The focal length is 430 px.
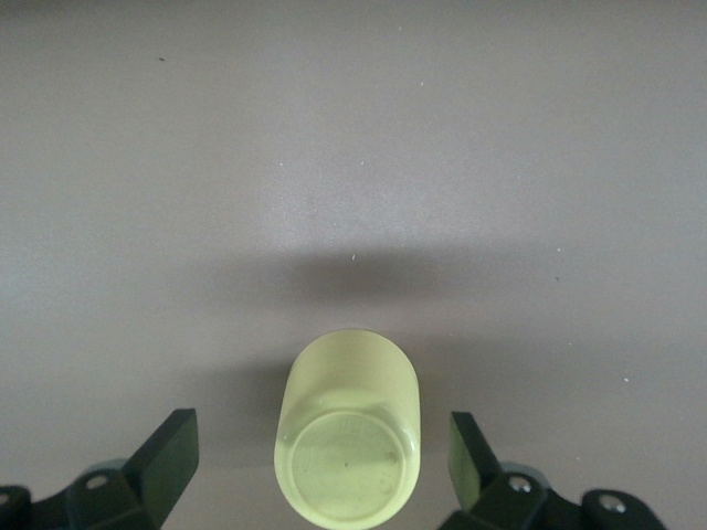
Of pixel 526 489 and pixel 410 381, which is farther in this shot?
pixel 410 381

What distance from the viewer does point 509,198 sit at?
0.787ft

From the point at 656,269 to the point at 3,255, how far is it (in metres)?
0.376

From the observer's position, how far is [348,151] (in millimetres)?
242

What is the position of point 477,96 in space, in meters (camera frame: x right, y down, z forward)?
(0.068, -0.096, 0.239)

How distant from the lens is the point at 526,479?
0.345ft

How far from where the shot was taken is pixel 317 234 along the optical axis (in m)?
0.243

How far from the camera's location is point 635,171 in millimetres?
238

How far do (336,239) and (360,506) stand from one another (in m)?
0.135

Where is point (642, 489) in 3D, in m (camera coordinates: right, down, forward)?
(0.163, 0.127, 0.242)

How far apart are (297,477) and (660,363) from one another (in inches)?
8.31

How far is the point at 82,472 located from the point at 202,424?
0.257 ft

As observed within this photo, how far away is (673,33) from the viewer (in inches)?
9.26

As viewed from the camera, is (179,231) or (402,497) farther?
(179,231)

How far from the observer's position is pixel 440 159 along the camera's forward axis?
9.46 inches

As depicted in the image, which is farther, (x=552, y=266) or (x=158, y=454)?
(x=552, y=266)

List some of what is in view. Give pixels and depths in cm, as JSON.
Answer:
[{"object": "yellow cup", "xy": [350, 436], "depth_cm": 16.0}]

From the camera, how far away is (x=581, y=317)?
0.789ft
